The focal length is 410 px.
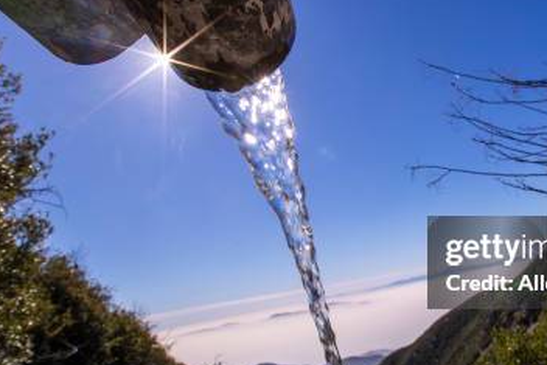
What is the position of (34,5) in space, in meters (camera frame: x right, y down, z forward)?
(-0.43, -0.34, 0.83)

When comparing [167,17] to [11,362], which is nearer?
[167,17]

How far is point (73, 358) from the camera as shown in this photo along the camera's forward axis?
1200cm

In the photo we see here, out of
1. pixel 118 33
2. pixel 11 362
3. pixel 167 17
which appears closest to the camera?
pixel 167 17

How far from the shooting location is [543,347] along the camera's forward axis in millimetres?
9941

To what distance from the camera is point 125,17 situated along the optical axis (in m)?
0.84

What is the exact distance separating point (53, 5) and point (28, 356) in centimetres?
794

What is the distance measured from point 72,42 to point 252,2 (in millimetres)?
446

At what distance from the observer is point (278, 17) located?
762 mm

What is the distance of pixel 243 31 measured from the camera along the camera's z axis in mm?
703

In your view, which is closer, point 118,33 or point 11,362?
point 118,33

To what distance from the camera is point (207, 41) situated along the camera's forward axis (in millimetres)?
701

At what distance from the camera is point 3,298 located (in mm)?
7418

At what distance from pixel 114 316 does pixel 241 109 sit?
15213 millimetres

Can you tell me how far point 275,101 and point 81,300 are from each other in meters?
13.6

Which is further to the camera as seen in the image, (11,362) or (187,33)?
(11,362)

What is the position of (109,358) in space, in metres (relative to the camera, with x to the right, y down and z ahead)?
(-4.45, 4.93, 12.96)

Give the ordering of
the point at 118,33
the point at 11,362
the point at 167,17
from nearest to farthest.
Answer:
the point at 167,17 → the point at 118,33 → the point at 11,362

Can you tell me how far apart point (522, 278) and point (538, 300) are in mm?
6600

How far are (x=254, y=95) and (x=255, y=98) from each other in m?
0.04

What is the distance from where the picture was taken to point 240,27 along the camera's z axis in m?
0.69

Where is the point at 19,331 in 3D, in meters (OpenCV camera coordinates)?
(-3.90, 2.32, 7.46)

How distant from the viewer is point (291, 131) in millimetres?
1728
